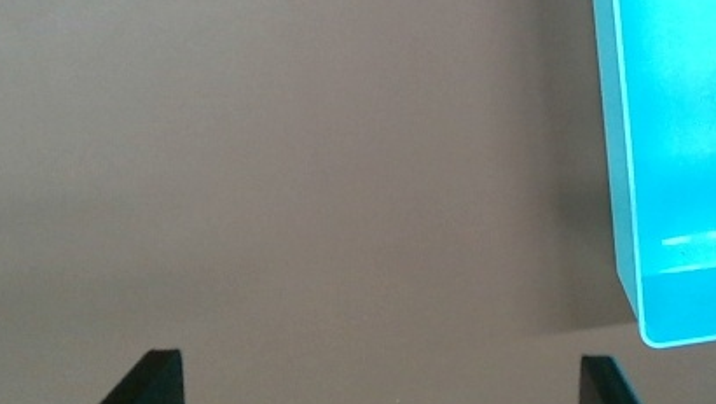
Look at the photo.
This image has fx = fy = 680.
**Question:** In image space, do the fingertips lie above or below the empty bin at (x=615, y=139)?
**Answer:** below

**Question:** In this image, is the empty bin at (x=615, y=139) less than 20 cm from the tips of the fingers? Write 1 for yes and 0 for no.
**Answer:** 0

